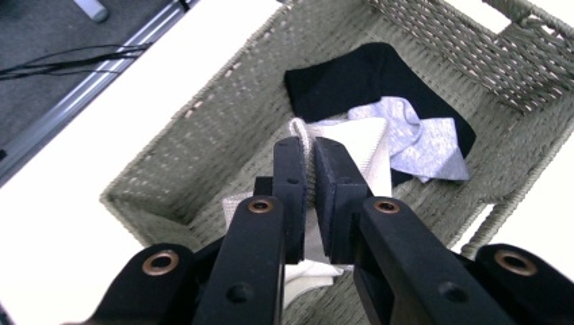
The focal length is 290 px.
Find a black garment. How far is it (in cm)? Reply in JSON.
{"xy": [343, 84], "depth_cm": 36.6}
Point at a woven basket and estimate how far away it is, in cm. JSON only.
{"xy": [501, 75], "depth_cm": 32.7}
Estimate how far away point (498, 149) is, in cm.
34.0
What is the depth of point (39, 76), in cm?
116.5
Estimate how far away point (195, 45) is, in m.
0.411
